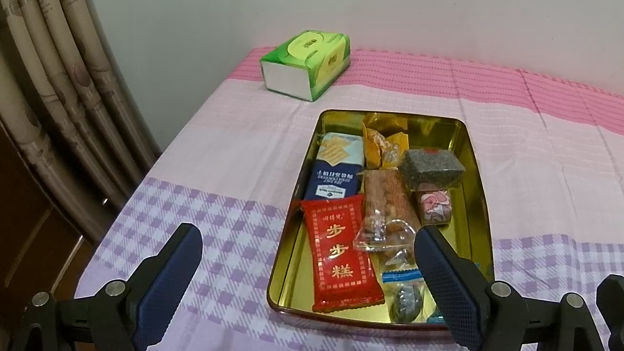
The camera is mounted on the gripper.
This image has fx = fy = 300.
Does the pink-wrapped sweet appear somewhere other than right of the photo's centre?
=> no
From the camera's angle, does the blue biscuit pack head right if it's pushed at the grey block at (432,169)?
=> yes
If the image is given a quarter turn clockwise, would the grey block at (432,169) end up below or above the blue biscuit pack?
=> below
If a robot correctly reported which side of the red packet at (340,255) the pink-wrapped sweet is on, what did it report, right or left?
=> right
